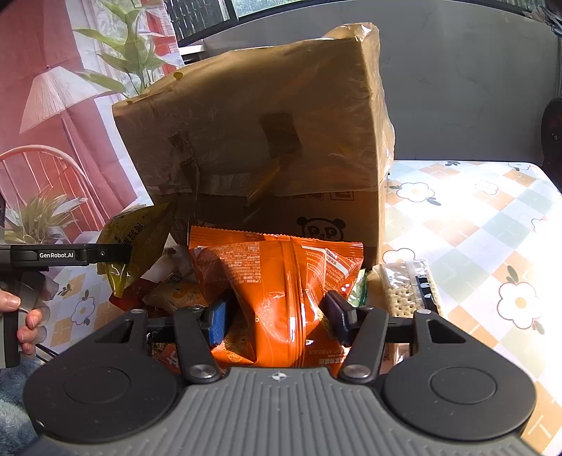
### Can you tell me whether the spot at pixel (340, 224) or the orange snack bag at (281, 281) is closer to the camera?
The orange snack bag at (281, 281)

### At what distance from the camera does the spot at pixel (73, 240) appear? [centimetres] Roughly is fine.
Around 49 centimeters

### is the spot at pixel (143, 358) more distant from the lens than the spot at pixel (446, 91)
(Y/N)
N

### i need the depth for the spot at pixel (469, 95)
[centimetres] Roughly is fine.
Around 102 centimeters

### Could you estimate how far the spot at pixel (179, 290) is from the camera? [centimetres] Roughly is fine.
Around 26 centimeters

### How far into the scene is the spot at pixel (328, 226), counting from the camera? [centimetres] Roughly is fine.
Around 24 centimeters

